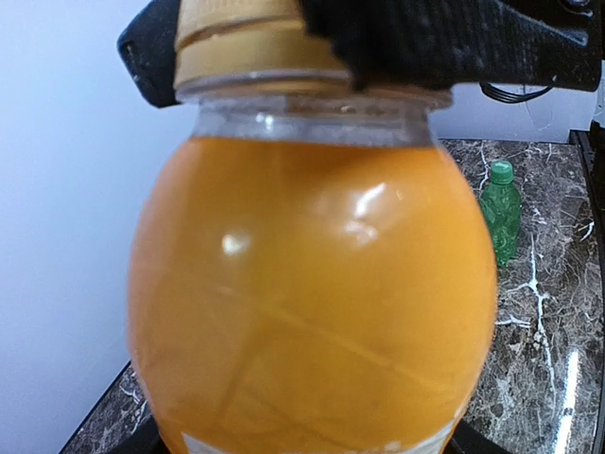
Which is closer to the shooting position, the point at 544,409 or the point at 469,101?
the point at 544,409

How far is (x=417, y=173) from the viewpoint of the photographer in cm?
5.4

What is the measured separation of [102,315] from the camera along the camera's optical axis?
0.514 metres

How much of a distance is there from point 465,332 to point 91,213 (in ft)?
1.913

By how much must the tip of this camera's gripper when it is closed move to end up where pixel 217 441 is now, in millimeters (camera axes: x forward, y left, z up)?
(-39, 18, 12)

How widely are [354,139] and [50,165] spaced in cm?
55.8

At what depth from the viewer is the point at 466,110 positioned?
0.715 m

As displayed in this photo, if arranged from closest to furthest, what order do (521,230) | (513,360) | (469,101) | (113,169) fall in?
(513,360)
(521,230)
(113,169)
(469,101)

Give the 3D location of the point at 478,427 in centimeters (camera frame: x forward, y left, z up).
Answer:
(26.8, -20.1, -21.8)

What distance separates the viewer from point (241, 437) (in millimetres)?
52

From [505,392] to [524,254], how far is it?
22.1cm

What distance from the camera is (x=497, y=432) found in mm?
254

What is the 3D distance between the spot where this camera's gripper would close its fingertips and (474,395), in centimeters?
32.0

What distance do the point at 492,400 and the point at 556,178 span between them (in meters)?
0.454

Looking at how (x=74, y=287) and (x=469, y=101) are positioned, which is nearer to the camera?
(x=74, y=287)

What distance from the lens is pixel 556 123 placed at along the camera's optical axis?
589mm

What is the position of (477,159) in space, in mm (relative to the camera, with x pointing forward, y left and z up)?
(620, -399, 149)

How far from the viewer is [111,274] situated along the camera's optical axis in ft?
1.726

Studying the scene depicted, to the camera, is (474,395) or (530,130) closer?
(474,395)

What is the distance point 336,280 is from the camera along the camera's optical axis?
49 mm

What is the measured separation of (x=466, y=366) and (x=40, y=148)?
0.587 meters

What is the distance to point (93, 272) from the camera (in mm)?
497

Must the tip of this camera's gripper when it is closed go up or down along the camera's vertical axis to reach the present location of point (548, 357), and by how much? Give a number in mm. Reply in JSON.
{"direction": "down", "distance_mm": 102}

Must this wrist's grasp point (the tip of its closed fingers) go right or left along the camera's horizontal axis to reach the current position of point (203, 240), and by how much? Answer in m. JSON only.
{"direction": "left", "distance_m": 0.017}

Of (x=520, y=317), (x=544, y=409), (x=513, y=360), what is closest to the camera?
(x=544, y=409)

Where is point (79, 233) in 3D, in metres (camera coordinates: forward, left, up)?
(0.474, 0.369, -0.009)

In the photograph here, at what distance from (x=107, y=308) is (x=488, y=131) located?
96.2cm
